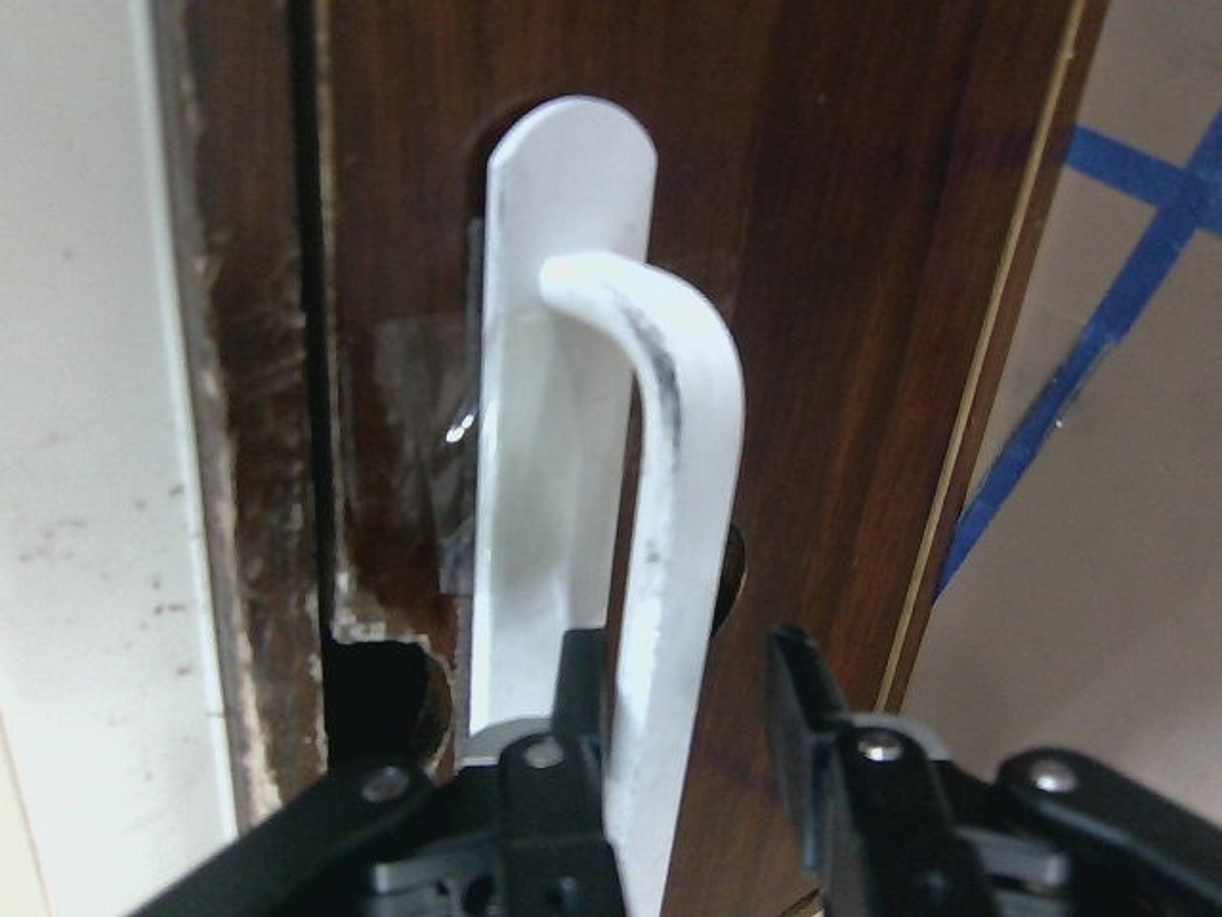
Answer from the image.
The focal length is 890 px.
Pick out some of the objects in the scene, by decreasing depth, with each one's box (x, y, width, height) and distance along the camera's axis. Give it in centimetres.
blue tape: [939, 113, 283, 481], 20.5 cm
brown wooden door: [162, 0, 940, 917], 17.9 cm
white door handle: [470, 97, 273, 820], 12.7 cm

